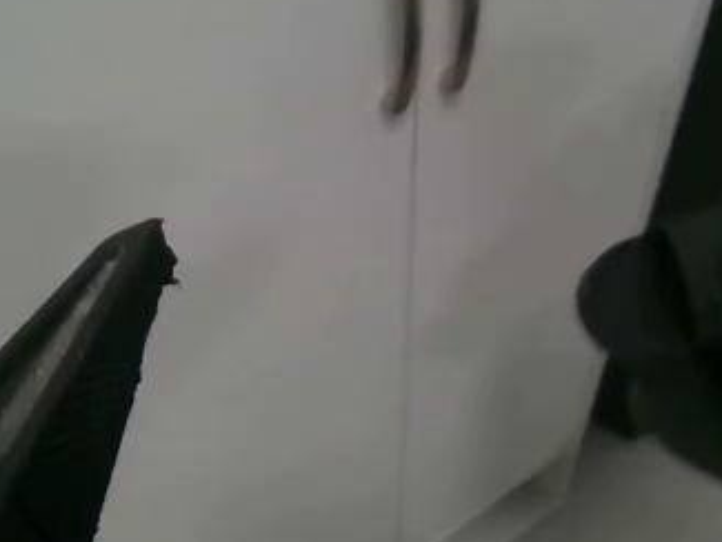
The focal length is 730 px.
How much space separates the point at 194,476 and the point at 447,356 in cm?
15.3

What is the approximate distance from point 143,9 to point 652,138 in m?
0.351

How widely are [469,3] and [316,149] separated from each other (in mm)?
87

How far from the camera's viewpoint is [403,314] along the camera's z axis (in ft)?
1.154

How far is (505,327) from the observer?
0.426m

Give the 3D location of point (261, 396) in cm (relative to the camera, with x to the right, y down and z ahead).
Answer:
(-4.3, 5.4, 31.3)

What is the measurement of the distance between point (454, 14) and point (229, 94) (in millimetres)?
108

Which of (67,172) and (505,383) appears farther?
(505,383)

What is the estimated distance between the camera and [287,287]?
0.960 ft

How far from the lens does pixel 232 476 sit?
12.80 inches

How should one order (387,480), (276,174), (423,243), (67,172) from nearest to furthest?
(67,172) → (276,174) → (423,243) → (387,480)

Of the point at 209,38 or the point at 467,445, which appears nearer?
the point at 209,38

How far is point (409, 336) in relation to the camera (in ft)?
1.195

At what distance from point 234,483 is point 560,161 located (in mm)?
237

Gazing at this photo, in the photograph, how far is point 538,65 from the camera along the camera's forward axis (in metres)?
0.344

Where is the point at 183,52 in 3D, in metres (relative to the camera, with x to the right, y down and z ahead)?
(-0.053, -0.066, 0.219)

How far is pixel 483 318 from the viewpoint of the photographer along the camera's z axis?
1.330 ft

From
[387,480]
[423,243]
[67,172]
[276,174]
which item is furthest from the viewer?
[387,480]

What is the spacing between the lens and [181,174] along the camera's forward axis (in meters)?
0.237

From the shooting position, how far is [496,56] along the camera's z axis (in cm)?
32.0

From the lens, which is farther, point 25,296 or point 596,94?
point 596,94

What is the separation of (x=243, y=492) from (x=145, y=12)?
218mm

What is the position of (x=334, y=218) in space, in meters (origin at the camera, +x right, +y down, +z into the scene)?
(-0.011, -0.021, 0.294)
